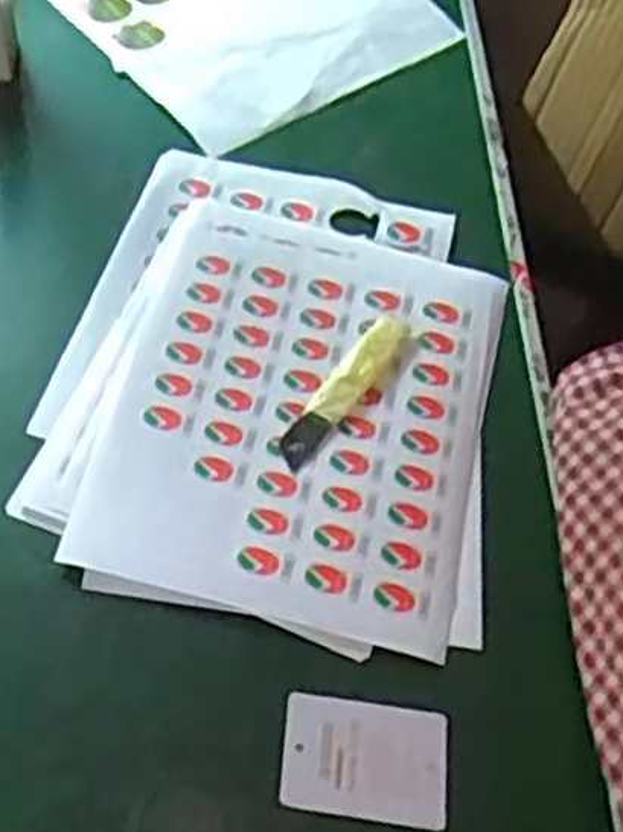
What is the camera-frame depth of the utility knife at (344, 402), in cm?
56.5
